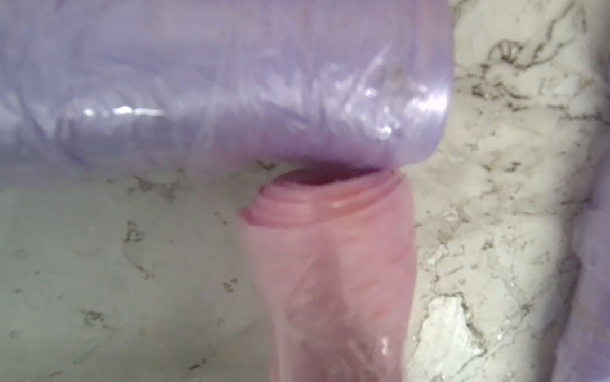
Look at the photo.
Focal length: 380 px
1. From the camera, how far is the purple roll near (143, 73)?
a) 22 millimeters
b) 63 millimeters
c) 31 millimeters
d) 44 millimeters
b
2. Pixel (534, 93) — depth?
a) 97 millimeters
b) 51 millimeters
a
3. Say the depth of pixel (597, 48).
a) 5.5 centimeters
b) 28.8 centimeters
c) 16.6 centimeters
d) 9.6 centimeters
d
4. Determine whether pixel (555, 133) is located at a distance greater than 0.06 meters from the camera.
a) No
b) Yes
b
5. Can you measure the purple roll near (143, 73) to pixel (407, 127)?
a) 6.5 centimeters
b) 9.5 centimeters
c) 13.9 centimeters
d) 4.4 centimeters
d
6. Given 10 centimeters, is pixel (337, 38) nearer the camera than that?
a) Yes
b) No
a
